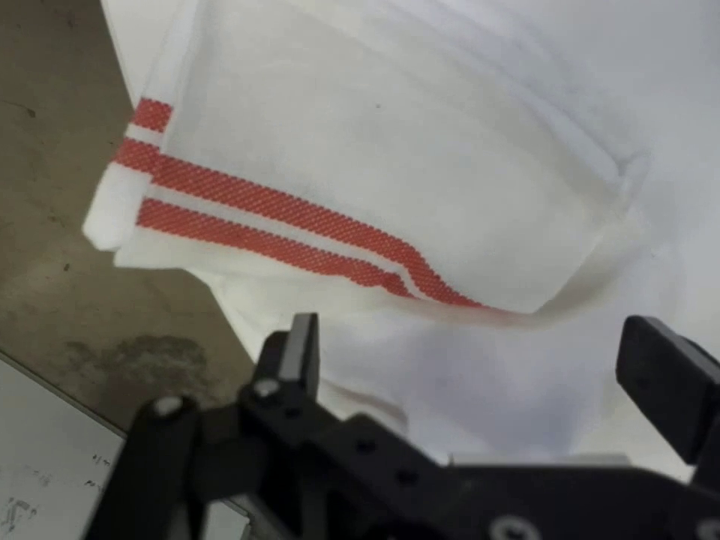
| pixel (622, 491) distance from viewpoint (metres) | 0.090 |
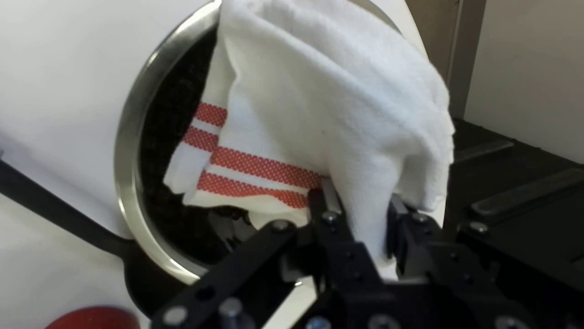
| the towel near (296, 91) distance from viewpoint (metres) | 0.144 |
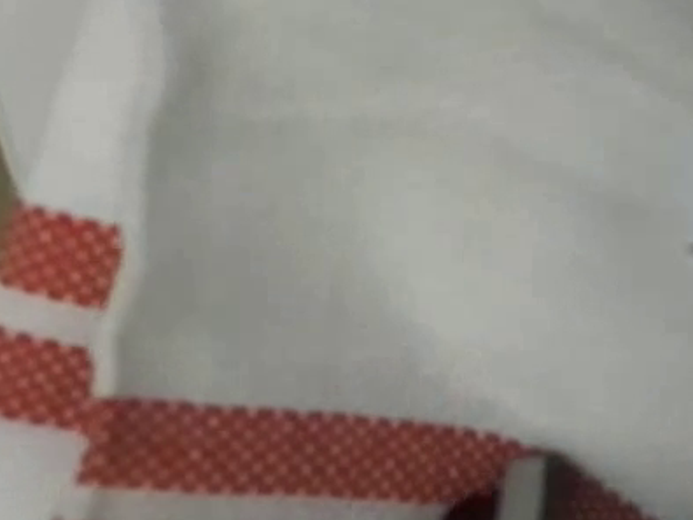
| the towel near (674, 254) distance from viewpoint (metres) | 0.149 |
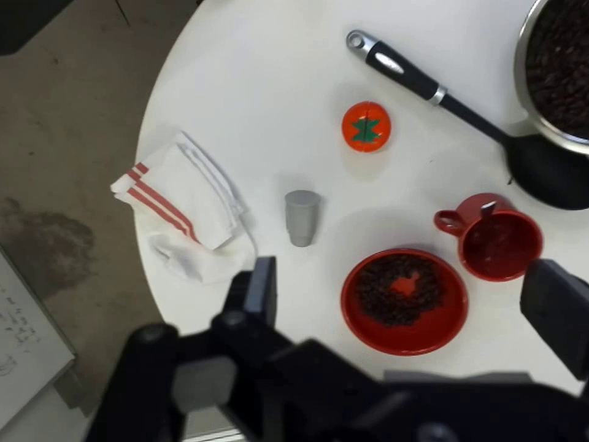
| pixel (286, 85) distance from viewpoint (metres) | 0.563 |
